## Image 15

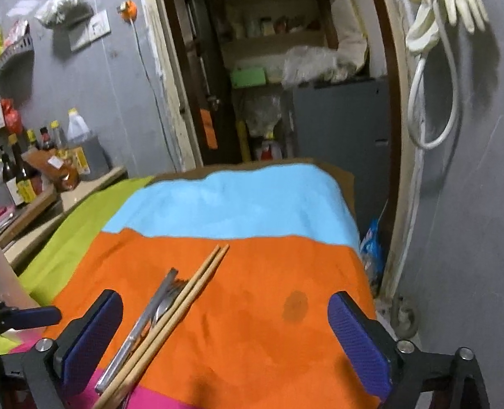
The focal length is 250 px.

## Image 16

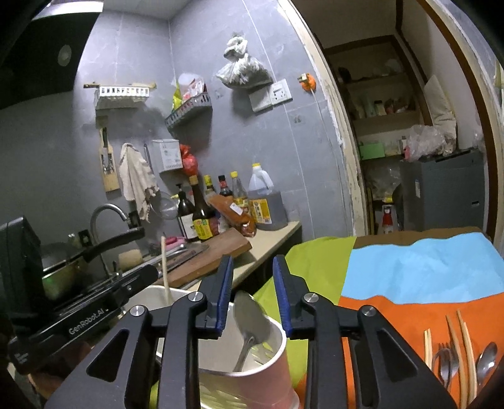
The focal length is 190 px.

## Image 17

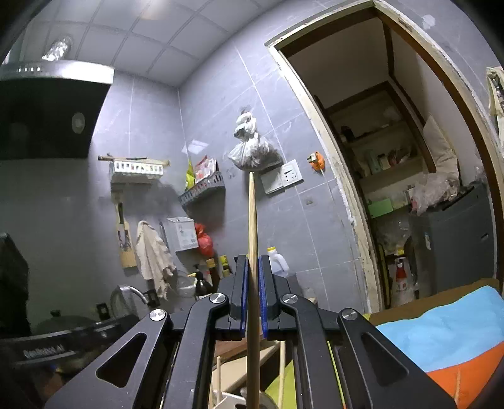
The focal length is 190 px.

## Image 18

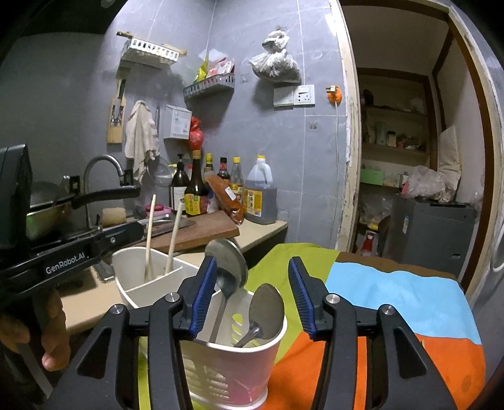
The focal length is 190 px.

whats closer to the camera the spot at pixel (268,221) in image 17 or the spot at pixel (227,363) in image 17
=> the spot at pixel (227,363) in image 17
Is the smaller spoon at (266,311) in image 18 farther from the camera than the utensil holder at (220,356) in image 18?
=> yep
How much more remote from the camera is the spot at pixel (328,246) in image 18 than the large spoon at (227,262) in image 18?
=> 55.2 cm
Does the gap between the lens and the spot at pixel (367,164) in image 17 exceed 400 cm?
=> nope
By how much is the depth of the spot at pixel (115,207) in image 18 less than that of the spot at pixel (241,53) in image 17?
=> 24.9 cm
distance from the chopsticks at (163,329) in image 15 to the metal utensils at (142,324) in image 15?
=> 2.1 cm
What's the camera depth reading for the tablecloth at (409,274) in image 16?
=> 22.1 cm
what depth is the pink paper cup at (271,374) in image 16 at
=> 8.0 cm
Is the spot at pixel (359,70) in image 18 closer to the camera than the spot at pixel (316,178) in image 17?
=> nope
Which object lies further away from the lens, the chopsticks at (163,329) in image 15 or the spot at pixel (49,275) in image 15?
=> the spot at pixel (49,275) in image 15
